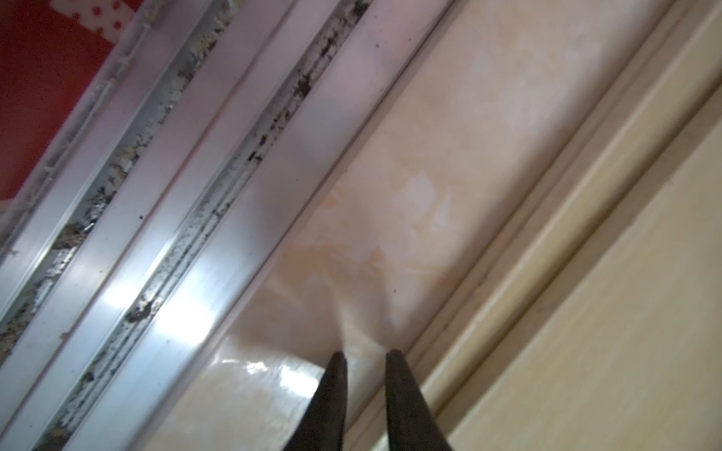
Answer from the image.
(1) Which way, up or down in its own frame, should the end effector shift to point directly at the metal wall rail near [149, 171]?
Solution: Up
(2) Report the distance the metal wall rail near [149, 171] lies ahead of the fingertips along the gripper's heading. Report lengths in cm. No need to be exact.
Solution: 4 cm
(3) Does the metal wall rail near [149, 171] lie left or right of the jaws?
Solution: Left
